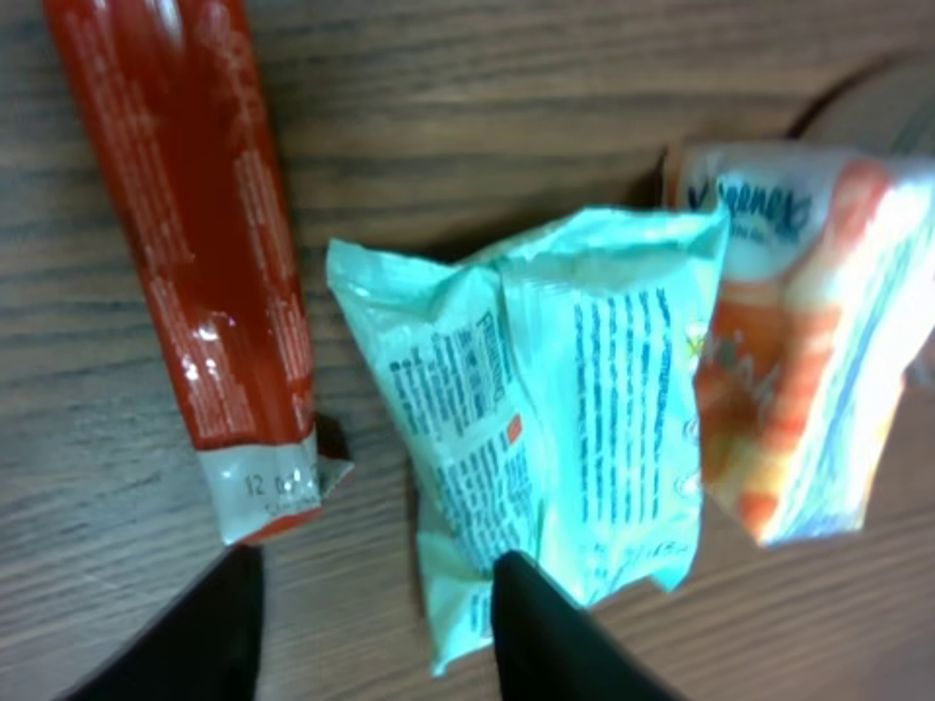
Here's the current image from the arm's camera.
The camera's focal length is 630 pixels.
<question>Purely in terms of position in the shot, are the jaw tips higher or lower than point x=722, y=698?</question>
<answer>higher</answer>
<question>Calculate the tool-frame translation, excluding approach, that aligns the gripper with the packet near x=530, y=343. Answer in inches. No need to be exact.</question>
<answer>right 1 in / up 1 in</answer>
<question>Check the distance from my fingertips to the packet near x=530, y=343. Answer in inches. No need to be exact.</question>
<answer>2 in</answer>
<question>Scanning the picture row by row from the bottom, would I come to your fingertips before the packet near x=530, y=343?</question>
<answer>yes</answer>
